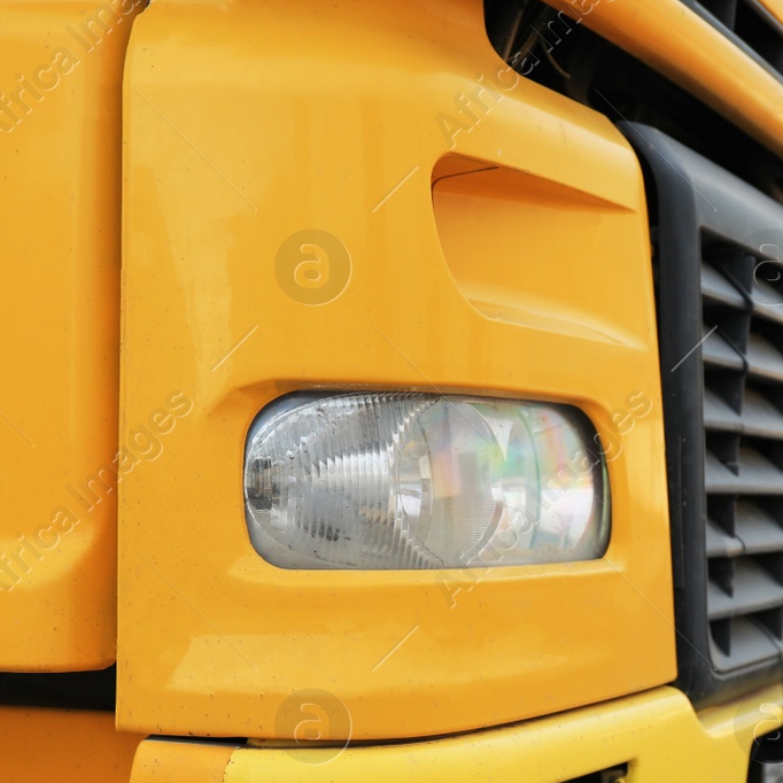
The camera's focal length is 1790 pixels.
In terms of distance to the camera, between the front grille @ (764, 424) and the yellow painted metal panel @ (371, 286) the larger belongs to the front grille.
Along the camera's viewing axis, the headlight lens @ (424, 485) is 172.6 centimetres out.
